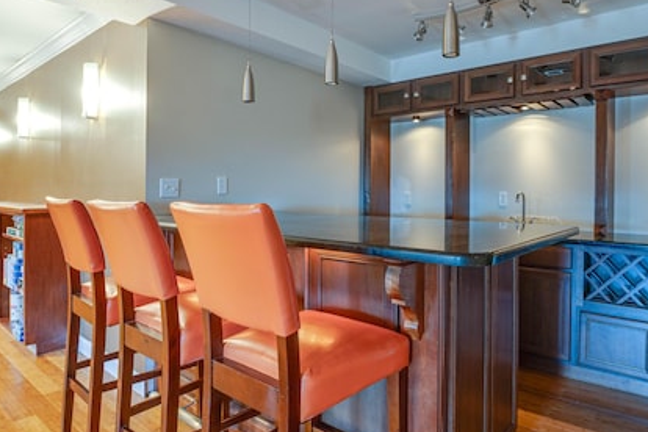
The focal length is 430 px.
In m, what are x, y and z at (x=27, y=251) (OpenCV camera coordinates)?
(-2.11, 0.24, 3.30)

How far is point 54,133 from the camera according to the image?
3.86 metres

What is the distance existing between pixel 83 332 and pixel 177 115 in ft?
5.83

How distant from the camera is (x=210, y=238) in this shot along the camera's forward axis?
1142mm

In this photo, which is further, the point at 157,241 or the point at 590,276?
the point at 590,276

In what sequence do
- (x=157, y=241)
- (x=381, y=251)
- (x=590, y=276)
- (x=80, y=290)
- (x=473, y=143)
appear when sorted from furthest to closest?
(x=473, y=143) → (x=590, y=276) → (x=80, y=290) → (x=157, y=241) → (x=381, y=251)

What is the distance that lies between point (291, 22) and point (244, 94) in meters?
0.86

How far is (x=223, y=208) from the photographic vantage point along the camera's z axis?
108 cm

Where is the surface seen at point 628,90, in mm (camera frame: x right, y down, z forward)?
(2049, -847, 2628)

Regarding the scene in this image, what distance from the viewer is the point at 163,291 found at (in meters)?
1.43

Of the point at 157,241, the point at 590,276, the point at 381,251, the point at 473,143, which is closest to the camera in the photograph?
the point at 381,251

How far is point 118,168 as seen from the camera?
2858 mm

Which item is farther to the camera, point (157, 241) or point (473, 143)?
point (473, 143)

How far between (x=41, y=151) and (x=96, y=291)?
3.03m

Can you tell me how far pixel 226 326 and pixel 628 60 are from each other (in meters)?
2.90

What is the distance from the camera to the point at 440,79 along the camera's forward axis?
350 centimetres

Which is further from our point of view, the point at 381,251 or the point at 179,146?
the point at 179,146

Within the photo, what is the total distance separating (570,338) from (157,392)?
2.56 m

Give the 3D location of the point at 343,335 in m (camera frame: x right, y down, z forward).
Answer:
(0.07, 0.35, 1.30)

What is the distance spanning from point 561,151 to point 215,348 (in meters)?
3.02

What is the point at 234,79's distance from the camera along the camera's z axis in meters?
3.01

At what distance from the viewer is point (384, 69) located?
388 centimetres

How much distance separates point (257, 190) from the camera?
3.23 metres
